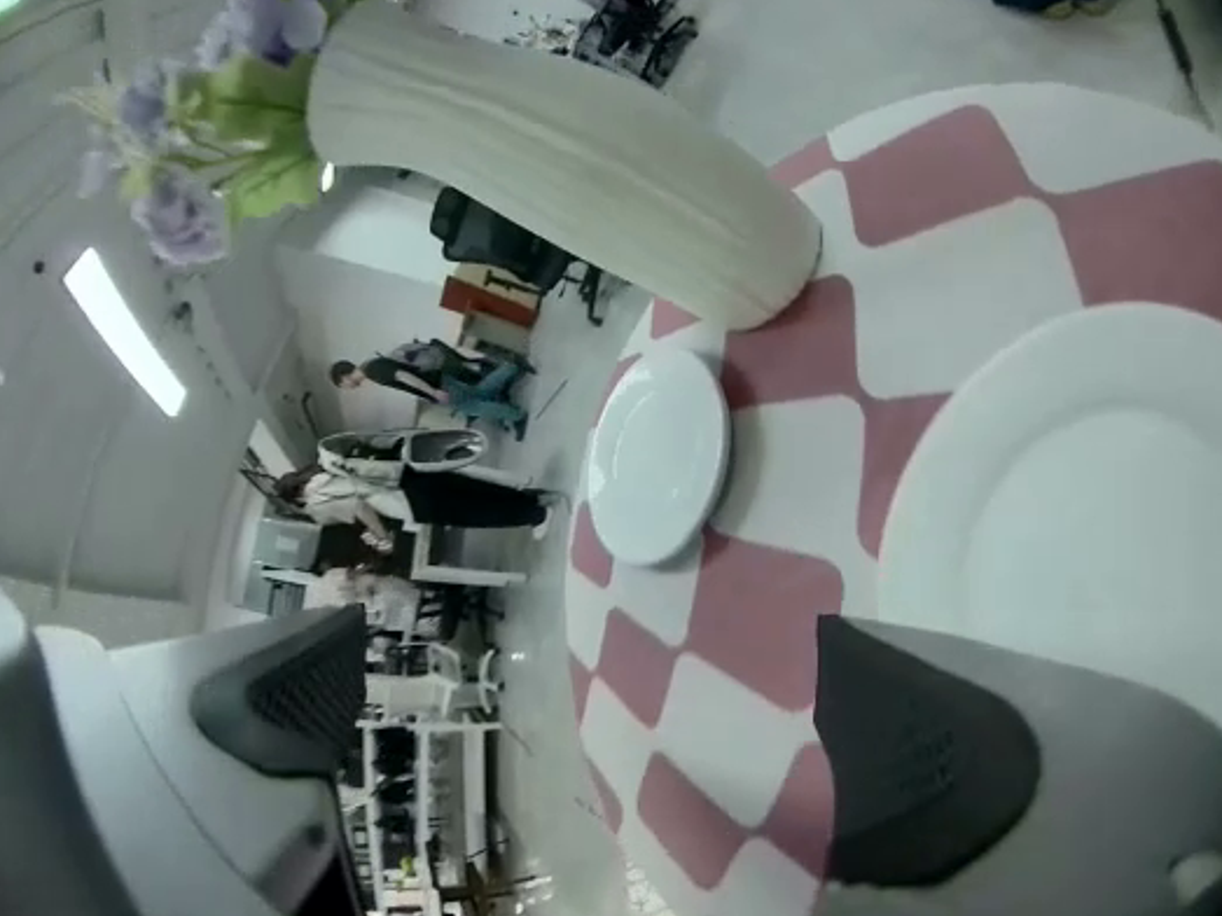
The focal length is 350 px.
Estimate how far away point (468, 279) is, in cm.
318.7
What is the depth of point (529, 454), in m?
2.792
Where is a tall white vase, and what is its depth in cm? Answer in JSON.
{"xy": [582, 155], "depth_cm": 11.4}
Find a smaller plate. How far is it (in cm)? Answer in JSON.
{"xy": [660, 449], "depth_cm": 22.6}
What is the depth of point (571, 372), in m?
2.289
